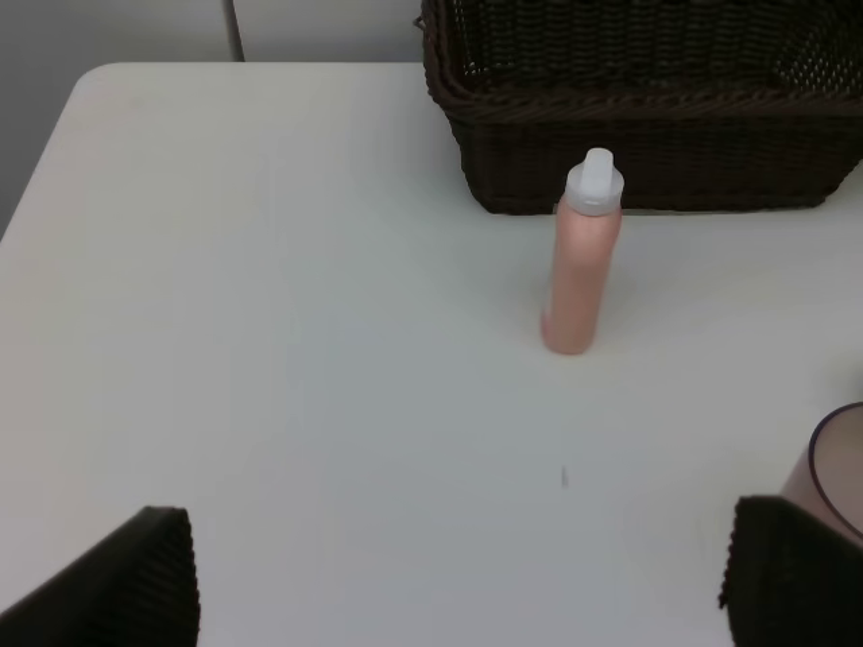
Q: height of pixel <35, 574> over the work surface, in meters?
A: 0.000 m
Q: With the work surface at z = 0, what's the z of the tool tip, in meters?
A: 0.250 m
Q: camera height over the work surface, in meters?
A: 0.363 m
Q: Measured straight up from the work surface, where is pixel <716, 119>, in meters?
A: 0.087 m
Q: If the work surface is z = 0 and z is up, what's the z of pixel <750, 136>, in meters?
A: 0.072 m
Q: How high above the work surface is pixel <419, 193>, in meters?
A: 0.000 m
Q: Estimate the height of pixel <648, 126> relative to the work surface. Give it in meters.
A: 0.081 m
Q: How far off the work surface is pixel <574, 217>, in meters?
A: 0.096 m
